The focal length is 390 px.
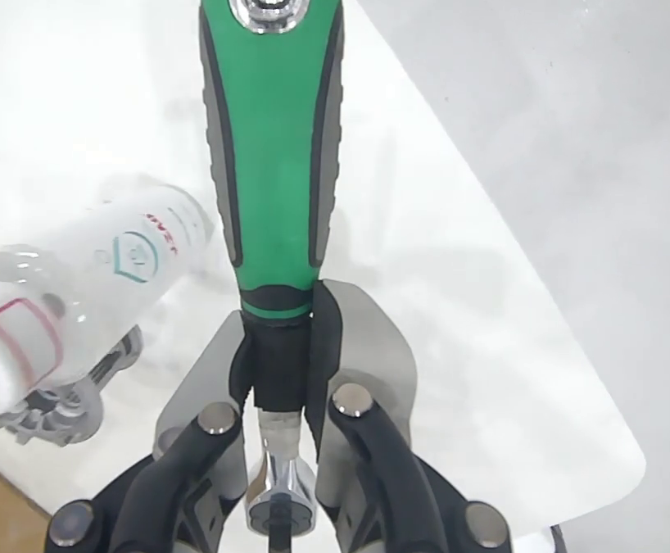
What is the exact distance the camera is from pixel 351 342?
0.10 meters

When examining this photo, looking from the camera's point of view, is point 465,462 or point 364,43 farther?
point 465,462

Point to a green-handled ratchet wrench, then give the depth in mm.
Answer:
(272,106), 75 mm

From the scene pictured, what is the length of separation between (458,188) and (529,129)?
2.317ft

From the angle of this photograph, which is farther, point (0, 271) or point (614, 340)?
point (614, 340)

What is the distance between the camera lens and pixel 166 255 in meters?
0.13

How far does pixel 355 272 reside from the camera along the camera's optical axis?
0.18 metres

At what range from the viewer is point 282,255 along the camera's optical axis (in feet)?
0.31

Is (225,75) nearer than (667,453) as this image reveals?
Yes

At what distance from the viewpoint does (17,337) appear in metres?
0.08

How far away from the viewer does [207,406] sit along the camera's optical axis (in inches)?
3.39

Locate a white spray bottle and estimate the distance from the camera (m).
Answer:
(55, 323), 0.086 m

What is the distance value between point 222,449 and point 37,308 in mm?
53

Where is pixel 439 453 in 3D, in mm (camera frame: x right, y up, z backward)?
(58, -102, -224)

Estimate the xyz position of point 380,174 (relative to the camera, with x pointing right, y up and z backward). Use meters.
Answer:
(0.018, 0.040, -0.166)

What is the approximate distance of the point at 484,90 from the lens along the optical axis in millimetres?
741

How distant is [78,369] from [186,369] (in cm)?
11.5

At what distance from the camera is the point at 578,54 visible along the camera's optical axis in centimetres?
70.7

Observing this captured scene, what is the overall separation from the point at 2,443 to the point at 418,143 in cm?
32.8
